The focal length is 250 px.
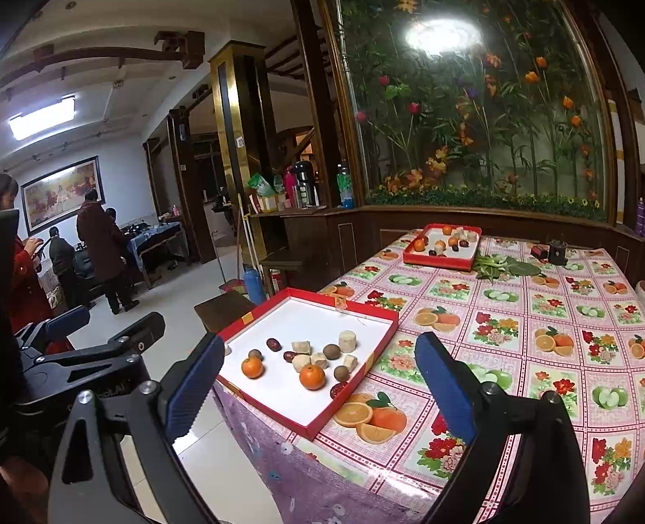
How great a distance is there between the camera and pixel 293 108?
4.515 meters

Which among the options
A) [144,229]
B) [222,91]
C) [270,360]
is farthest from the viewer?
[144,229]

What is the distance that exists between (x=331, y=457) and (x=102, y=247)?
3.067m

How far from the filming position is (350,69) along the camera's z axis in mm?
1374

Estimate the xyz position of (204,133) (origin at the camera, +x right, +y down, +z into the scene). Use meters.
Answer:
(-2.557, -2.826, 4.612)

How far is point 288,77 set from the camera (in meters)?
3.528

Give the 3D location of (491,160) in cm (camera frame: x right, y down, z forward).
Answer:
(98.1, -58.9, 114.2)

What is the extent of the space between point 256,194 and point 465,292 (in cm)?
194.1

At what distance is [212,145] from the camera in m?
4.944

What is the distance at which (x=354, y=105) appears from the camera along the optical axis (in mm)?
1474

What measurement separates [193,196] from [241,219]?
1.697m

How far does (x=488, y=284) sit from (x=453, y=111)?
1.187 m

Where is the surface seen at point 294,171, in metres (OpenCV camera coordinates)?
(-0.232, -0.760, 2.020)

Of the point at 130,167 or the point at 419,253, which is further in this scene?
the point at 130,167

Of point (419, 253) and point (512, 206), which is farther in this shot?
point (512, 206)

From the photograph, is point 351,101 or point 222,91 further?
point 222,91

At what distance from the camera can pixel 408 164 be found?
1448mm

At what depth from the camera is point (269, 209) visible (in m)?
2.083

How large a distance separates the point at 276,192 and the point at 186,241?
2.201 m

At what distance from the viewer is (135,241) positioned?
2.703 meters

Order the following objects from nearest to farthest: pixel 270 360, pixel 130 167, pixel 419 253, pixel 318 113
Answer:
1. pixel 270 360
2. pixel 419 253
3. pixel 318 113
4. pixel 130 167

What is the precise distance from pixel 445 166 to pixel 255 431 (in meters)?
1.532

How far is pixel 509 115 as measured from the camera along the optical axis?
951mm
